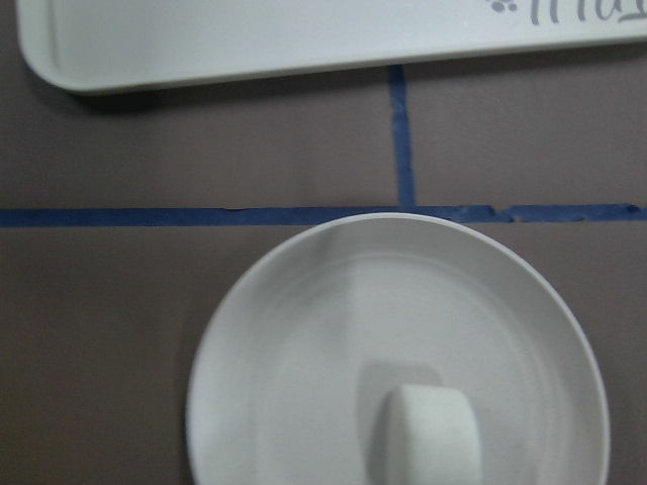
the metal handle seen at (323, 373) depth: not in frame
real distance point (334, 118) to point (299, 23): 6.0 cm
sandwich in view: no
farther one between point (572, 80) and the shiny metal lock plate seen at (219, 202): can't see any shiny metal lock plate
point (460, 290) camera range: 25.5 cm
